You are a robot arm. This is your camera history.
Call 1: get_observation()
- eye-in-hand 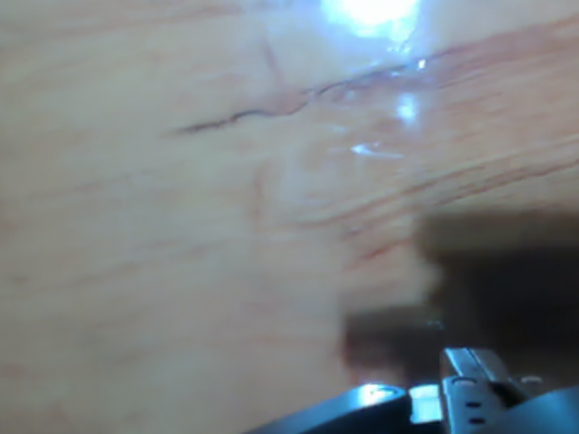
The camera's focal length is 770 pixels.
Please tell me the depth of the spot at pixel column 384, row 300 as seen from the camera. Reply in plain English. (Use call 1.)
Estimated at 433 mm.
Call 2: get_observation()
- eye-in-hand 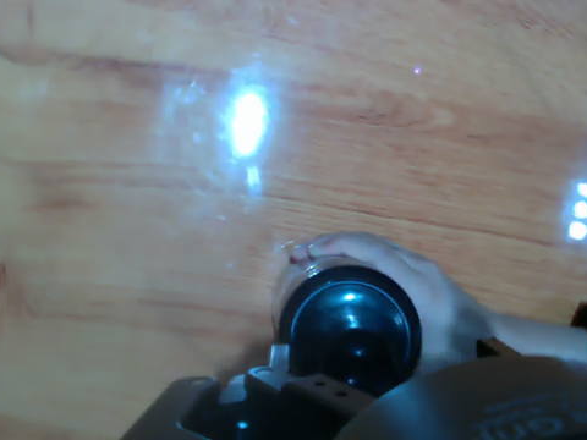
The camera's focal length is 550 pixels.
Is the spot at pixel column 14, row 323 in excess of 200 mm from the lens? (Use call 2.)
Yes.
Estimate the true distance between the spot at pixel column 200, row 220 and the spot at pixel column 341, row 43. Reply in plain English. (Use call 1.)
Around 126 mm, point to point.
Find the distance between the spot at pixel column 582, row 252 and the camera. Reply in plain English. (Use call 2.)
Looks like 368 mm.
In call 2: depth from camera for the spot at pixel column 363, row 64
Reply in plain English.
It's 355 mm away.
